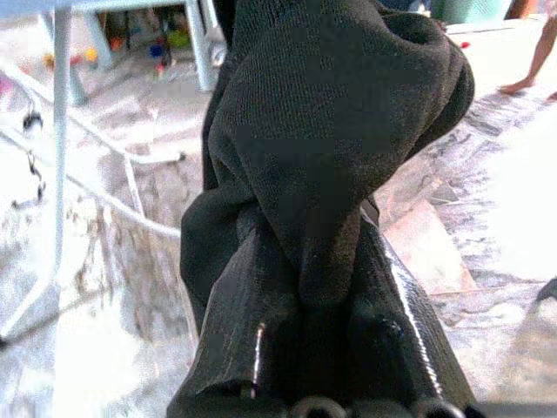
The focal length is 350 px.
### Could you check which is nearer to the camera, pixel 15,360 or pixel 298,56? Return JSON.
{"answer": "pixel 298,56"}

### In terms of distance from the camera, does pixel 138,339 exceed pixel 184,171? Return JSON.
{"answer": false}

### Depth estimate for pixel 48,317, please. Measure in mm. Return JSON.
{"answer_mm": 904}

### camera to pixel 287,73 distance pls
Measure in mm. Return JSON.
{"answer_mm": 65}

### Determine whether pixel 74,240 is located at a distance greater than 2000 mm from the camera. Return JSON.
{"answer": false}

